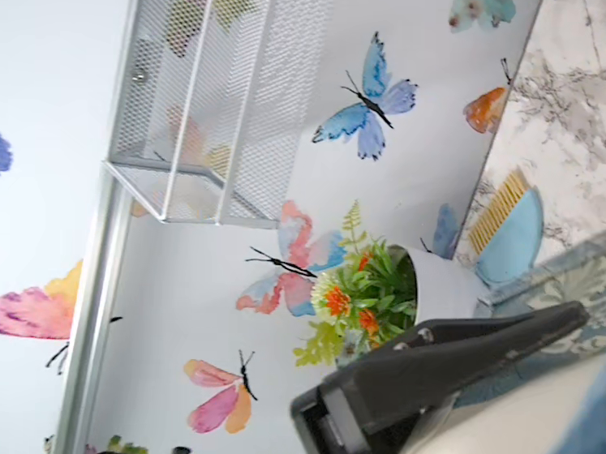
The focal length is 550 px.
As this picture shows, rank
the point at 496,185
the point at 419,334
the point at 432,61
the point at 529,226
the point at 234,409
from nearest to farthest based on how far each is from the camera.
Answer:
the point at 419,334, the point at 529,226, the point at 496,185, the point at 432,61, the point at 234,409

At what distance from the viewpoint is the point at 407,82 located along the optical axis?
672 mm

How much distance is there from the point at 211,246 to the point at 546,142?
0.404 metres

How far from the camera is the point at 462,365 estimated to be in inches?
6.27

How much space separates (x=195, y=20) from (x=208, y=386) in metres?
0.413

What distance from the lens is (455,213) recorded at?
2.462ft

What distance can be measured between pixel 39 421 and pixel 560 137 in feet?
2.097

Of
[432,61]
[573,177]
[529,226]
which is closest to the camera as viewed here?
[573,177]

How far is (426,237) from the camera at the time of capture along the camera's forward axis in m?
0.756

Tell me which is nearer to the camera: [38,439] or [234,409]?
[38,439]

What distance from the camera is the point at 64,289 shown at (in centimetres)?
66.3

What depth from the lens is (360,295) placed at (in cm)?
57.2

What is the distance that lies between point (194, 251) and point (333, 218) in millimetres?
168

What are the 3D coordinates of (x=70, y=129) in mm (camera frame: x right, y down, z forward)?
(-214, -88, 621)

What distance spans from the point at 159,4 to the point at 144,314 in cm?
32.4

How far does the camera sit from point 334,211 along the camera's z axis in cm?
71.5

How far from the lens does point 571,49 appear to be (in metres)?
0.537

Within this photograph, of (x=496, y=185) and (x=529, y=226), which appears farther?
(x=496, y=185)

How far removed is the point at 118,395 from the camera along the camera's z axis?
0.719 m

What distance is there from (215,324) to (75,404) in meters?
0.158

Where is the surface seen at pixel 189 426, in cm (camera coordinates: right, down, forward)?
(-13.3, 23.9, 75.3)

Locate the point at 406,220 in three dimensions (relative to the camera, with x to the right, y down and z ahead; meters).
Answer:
(0.144, -0.008, 0.739)

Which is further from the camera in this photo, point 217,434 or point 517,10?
point 217,434
